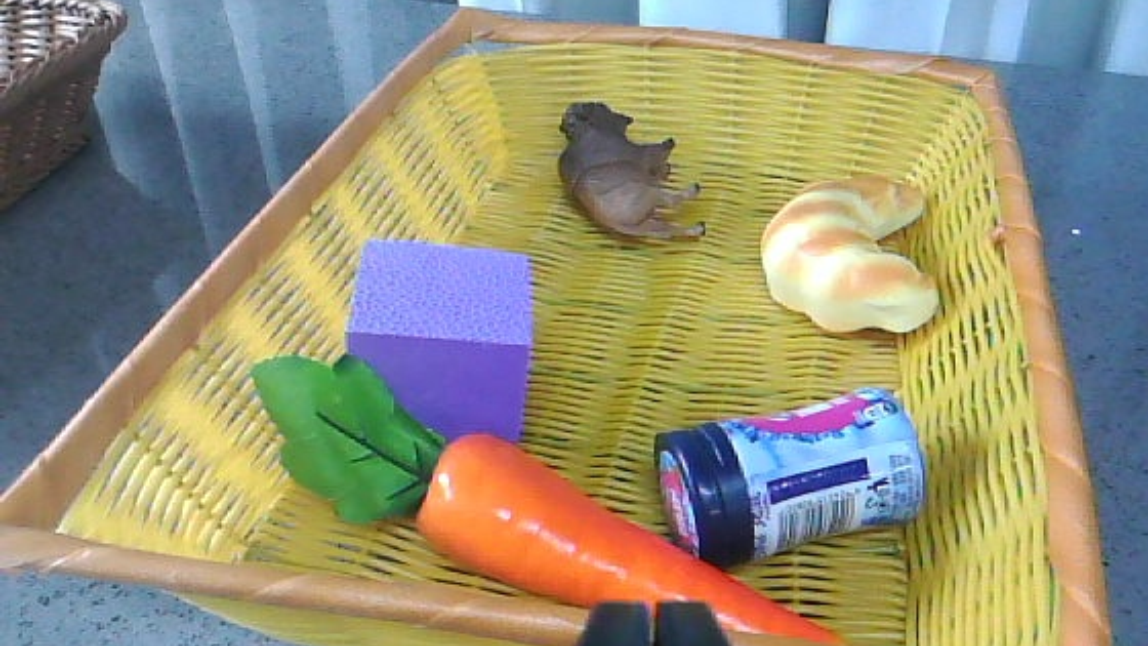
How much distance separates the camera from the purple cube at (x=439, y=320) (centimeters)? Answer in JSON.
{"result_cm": 33.9}
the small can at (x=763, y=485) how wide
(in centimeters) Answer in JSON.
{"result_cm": 4.1}
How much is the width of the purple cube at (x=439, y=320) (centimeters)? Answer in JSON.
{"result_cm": 5.9}
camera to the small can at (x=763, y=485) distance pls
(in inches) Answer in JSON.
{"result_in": 12.4}
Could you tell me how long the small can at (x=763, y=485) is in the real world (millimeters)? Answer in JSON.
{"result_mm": 86}
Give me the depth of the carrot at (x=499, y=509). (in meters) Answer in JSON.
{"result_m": 0.311}
